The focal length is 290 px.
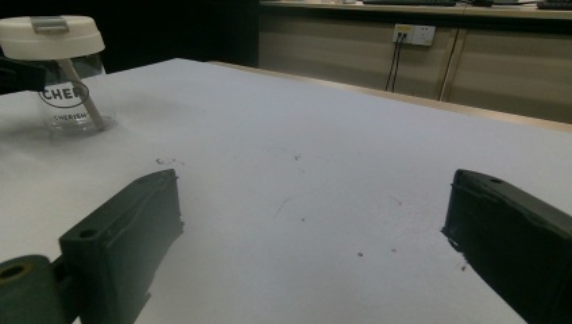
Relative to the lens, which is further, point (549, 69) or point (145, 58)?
point (549, 69)

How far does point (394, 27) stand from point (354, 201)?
1367 millimetres

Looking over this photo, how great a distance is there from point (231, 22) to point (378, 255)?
1.263 metres

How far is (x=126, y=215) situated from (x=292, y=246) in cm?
13.2

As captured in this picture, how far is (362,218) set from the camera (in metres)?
0.209

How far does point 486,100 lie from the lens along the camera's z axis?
4.276ft

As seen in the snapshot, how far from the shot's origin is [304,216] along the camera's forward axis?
21.0 centimetres

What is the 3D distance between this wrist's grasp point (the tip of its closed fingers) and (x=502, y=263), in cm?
6.3

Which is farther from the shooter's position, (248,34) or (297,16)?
(297,16)

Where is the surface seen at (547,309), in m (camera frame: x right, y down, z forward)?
(0.055, 0.031, 0.061)

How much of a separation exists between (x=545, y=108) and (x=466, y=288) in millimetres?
1468

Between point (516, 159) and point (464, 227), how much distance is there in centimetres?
27.0

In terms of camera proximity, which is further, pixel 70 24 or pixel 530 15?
pixel 530 15

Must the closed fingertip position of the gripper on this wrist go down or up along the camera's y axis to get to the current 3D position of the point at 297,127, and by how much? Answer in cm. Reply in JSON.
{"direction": "up", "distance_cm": 4.6}

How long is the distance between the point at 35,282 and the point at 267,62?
177.8cm

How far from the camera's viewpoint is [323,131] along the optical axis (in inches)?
13.24

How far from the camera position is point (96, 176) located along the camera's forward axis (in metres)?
0.252

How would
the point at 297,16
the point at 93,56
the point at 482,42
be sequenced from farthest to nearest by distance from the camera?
the point at 297,16, the point at 482,42, the point at 93,56

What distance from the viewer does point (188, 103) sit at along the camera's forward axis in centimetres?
41.3

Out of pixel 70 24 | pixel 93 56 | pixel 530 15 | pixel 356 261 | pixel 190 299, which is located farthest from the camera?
pixel 530 15

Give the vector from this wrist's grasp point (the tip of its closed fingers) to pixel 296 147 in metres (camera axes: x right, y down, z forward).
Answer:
(0.002, -0.021, 0.189)

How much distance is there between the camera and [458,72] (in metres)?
1.313

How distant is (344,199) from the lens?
22.8 centimetres

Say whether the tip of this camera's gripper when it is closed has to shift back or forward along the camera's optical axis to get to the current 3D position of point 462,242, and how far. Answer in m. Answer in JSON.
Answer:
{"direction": "back", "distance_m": 0.029}

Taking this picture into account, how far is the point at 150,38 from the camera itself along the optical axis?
2.990 ft

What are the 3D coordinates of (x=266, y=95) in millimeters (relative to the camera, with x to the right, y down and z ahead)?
(-29, -101, 445)

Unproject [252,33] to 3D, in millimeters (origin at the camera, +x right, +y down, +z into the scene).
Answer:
(-153, -605, 1377)
